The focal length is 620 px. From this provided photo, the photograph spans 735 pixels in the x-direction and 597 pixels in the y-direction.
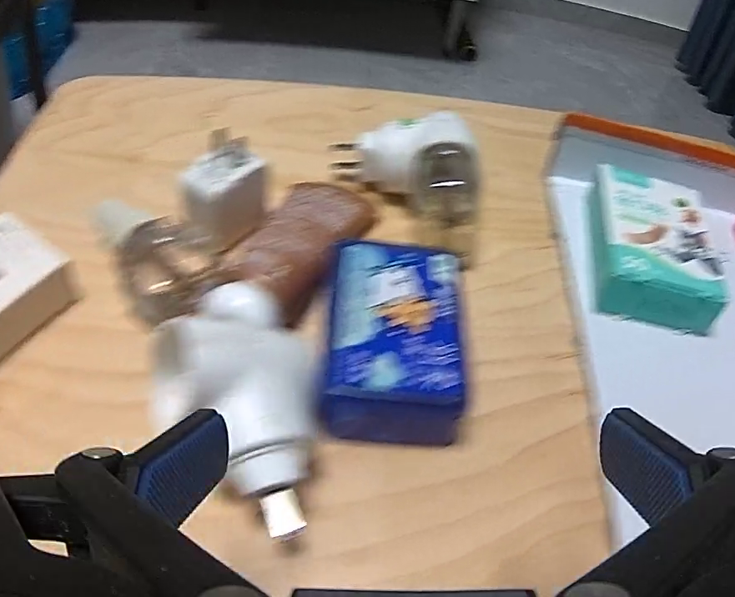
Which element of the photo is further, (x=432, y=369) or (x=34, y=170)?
(x=34, y=170)

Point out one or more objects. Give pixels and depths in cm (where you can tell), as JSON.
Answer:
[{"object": "white bottle", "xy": [244, 381], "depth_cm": 20.8}, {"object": "brown tube", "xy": [294, 256], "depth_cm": 28.1}, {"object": "white charger", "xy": [224, 189], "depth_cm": 28.8}, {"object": "small glass bottle", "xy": [148, 260]}, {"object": "wooden table", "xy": [103, 139], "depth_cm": 37.0}, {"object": "blue tin", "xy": [395, 339], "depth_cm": 24.9}]

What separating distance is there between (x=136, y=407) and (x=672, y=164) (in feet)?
1.167

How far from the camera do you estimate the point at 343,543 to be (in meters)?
0.222

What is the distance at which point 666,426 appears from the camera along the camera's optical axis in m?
0.270

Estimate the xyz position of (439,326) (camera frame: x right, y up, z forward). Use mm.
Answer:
(30, -12, 257)

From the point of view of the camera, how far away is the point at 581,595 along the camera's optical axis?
0.061 m

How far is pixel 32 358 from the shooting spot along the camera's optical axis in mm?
256

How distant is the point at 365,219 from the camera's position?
0.329 meters

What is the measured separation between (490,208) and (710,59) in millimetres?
1486

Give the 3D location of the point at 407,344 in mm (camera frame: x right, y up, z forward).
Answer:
(16, -18, 248)

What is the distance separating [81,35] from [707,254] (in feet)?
4.523

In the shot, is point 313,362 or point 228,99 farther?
point 228,99

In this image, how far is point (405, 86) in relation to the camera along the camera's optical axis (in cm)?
123.2

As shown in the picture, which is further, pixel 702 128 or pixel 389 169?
pixel 702 128

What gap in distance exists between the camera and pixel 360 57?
50.67 inches

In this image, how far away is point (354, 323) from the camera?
0.253 m

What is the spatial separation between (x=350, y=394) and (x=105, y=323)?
0.128m
